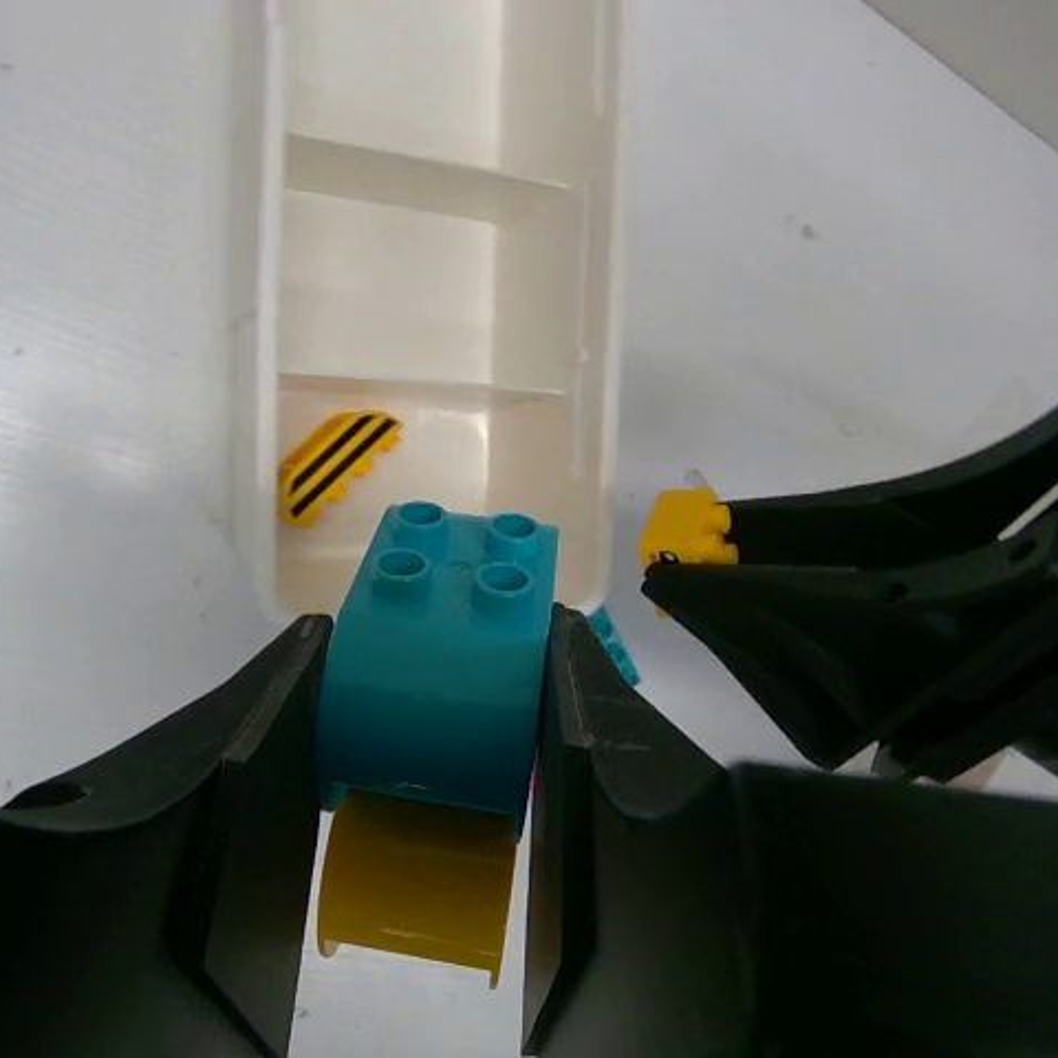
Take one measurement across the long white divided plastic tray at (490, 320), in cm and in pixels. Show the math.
True span ≈ 16.2 cm
Edge pixels: (234, 307), (618, 307)
Span in the image = 618 - 234 = 384 px
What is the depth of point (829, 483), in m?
0.523
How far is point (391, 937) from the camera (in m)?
0.126
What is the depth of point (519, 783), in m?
0.077
